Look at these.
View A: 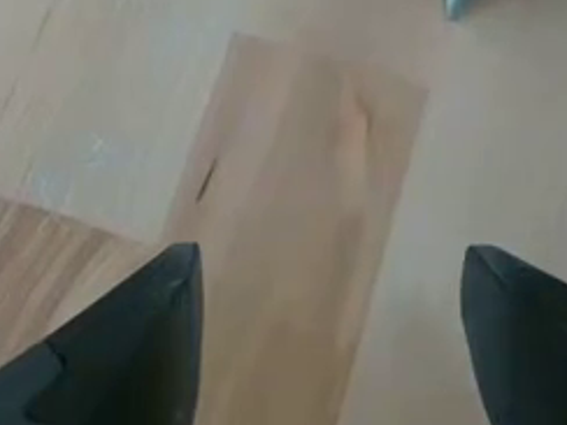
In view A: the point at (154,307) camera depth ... 8 cm
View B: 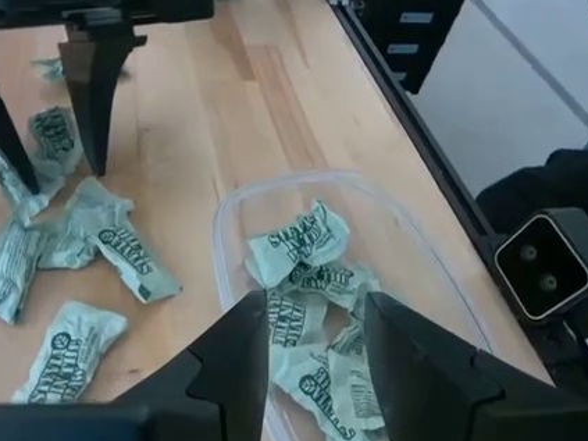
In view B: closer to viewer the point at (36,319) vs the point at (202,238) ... The point at (36,319)
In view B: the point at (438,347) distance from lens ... 8 cm
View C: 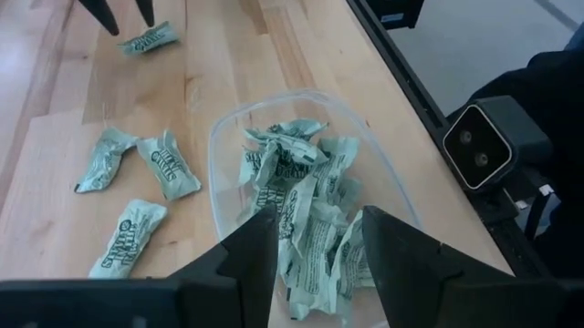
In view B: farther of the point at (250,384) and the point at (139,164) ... The point at (139,164)
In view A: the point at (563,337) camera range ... 8 cm
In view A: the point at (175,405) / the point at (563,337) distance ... 4 cm
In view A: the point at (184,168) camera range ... 15 cm
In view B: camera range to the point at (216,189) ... 26 cm
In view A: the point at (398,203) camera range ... 15 cm
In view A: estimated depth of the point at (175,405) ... 9 cm
